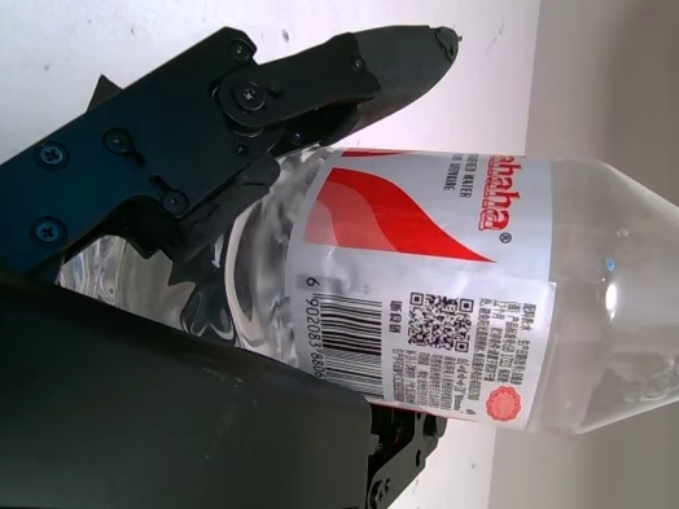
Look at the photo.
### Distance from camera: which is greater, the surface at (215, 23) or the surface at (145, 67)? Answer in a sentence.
Of the surface at (215, 23) and the surface at (145, 67), the more remote from the camera is the surface at (215, 23).

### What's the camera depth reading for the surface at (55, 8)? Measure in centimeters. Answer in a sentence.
The picture puts the surface at (55, 8) at a depth of 13.8 centimetres.

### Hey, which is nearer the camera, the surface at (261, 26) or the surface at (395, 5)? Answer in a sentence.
Between the surface at (261, 26) and the surface at (395, 5), the lens is nearest to the surface at (261, 26).

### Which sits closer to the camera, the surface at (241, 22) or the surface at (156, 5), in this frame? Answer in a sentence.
The nearer to the camera, of the surface at (241, 22) and the surface at (156, 5), is the surface at (156, 5).

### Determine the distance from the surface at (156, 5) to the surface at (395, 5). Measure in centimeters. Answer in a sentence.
The surface at (395, 5) lies at a distance from the surface at (156, 5) of about 21.0 centimetres.

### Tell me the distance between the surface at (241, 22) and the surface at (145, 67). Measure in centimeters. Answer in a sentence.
The distance of the surface at (241, 22) from the surface at (145, 67) is about 5.7 centimetres.

